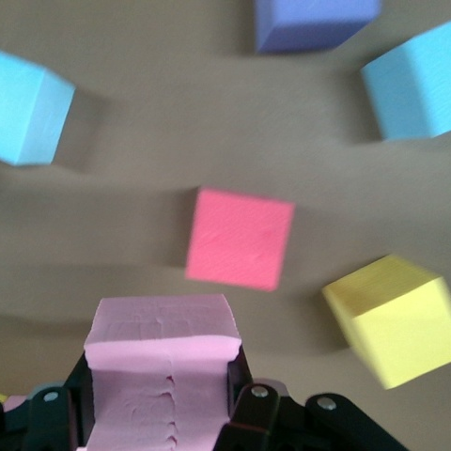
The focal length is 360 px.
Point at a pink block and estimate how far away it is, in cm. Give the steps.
Pixel: (241, 230)
Endpoints: (191, 232), (285, 247)
Size in pixels = √((285 - 191)² + (247 - 232)²) = 95 px
Physical size ≈ 6.2 cm
Distance = focal length × physical size / size in pixels = 360 × 6.2 / 95 = 23.5 cm
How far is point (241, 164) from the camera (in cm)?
28.5
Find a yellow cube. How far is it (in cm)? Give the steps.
Pixel: (394, 309)
Endpoints: (372, 263), (424, 372)
Size in pixels = √((424 - 372)² + (372 - 263)²) = 121 px
Physical size ≈ 8.4 cm
Distance = focal length × physical size / size in pixels = 360 × 8.4 / 121 = 25.0 cm
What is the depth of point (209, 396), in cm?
13.5
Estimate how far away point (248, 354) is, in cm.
31.5
